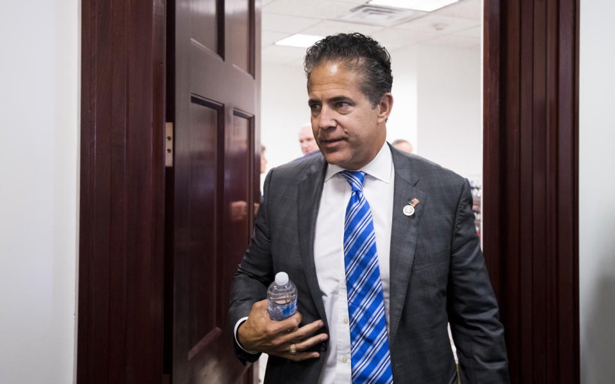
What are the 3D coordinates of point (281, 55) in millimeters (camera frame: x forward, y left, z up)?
(6652, 352, 1852)

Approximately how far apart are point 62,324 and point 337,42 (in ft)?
3.09

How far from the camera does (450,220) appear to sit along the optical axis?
1.19 meters

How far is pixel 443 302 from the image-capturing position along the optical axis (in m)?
1.18

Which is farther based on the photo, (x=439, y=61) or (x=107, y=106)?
(x=439, y=61)

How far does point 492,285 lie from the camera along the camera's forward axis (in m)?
1.36

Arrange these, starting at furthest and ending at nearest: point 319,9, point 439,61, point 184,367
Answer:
point 439,61 > point 319,9 > point 184,367

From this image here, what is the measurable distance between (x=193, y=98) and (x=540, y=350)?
1156 millimetres

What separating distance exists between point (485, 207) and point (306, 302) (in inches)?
22.7

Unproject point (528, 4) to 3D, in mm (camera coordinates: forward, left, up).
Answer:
(1280, -576, 490)

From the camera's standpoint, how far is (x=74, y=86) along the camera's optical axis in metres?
1.16

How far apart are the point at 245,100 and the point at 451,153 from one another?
4.84m

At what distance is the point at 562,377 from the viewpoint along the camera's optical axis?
4.03 ft

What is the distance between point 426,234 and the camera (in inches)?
45.9

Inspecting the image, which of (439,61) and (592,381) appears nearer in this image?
(592,381)

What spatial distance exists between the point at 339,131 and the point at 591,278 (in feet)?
2.38

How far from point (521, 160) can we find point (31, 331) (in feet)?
4.21

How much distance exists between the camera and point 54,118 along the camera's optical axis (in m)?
1.14

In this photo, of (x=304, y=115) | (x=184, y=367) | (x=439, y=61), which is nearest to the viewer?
(x=184, y=367)

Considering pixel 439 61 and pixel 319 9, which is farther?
pixel 439 61

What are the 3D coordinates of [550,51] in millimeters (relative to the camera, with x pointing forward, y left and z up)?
(1221, -605, 349)

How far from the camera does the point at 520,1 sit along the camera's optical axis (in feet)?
4.25

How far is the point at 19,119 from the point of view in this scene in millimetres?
1121
